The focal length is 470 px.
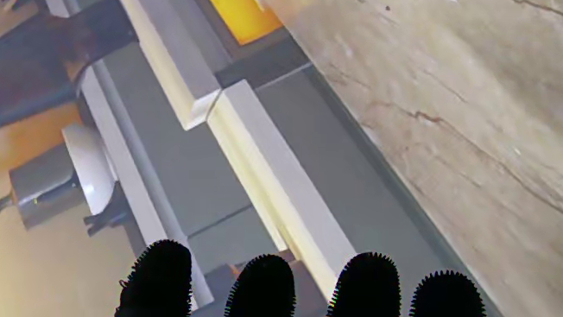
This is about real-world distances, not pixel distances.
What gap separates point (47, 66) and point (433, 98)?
1.801 ft

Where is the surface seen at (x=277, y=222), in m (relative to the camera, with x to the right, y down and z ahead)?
(-0.005, 0.071, 0.519)

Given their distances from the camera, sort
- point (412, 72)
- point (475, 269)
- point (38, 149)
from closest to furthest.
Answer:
point (412, 72) → point (475, 269) → point (38, 149)

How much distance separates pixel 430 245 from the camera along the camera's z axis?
1.641 feet

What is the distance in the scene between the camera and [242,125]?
589 millimetres

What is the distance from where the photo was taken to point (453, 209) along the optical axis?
1.425 ft

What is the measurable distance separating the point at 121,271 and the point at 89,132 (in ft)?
0.672

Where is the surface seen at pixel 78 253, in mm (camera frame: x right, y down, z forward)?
(-237, 110, 514)

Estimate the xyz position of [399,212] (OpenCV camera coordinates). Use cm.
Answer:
(12.2, 5.9, 52.1)

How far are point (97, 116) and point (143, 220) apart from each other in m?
0.176

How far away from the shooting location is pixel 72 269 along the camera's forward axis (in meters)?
0.505

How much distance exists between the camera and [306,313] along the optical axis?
0.466 meters

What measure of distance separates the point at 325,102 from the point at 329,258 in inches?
7.82

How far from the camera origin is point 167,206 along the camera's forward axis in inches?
21.15

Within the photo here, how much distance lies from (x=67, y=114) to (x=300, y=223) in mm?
353

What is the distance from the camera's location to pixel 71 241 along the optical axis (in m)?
0.523

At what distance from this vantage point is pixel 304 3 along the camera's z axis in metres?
0.528

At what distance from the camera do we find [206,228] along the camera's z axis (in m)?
0.520

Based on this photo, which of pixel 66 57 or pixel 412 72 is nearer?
pixel 412 72

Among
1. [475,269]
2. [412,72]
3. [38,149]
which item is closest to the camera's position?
[412,72]

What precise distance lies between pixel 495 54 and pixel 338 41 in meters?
0.233

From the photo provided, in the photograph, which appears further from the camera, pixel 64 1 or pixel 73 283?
pixel 64 1

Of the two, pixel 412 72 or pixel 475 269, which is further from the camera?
pixel 475 269
